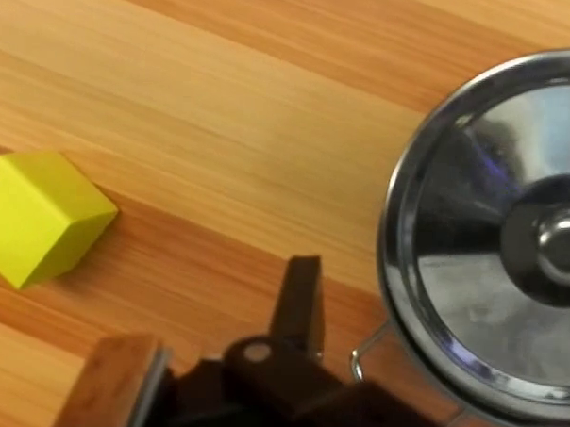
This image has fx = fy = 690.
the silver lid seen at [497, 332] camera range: 0.203 meters
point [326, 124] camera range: 0.226 meters
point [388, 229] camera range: 0.204 meters
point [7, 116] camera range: 0.256 meters
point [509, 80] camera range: 0.188 meters
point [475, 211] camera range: 0.200 meters
